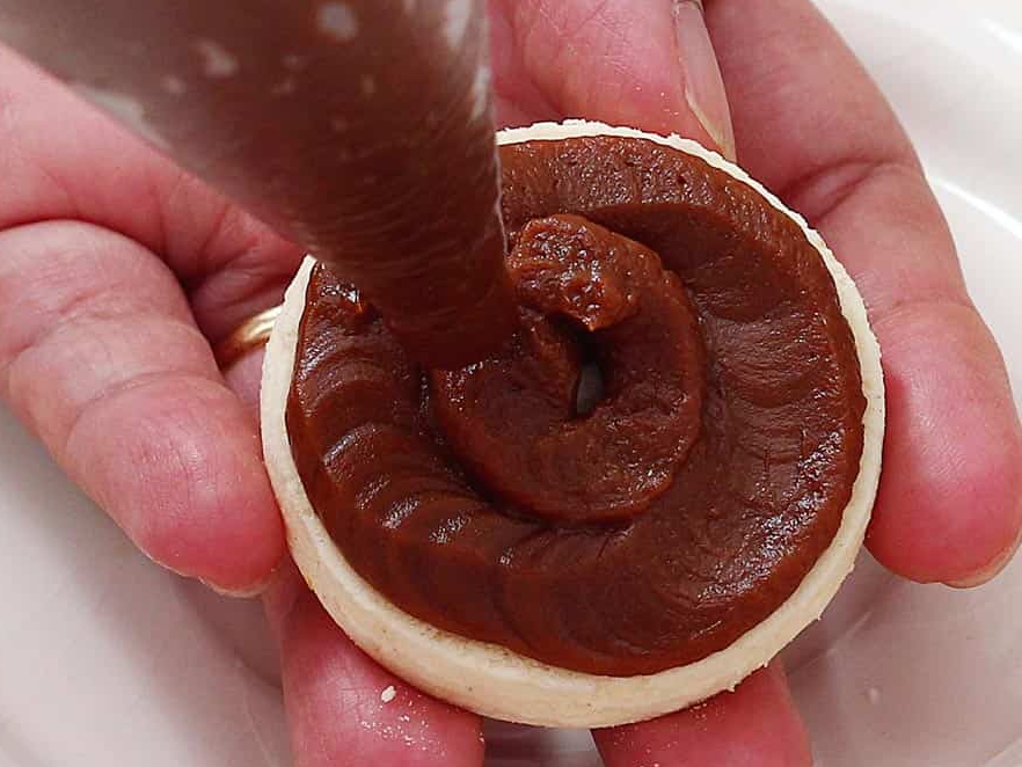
Question: How wide is the round shortbread cookie at 512,670 from the gripper's point of view? [centimeters]
Answer: about 5.6 cm

Question: How much is the width of the brown filling swirl at 597,419? [centimeters]
Answer: about 5.2 cm

Question: how far away is the brown filling swirl at 597,419 from the round shortbread cookie at 512,670
[centimeters]
Answer: about 2.5 cm

Question: How far does the round shortbread cookie at 512,670 lie from the point of view of this shot? [centimeters]
Answer: about 30.2 cm

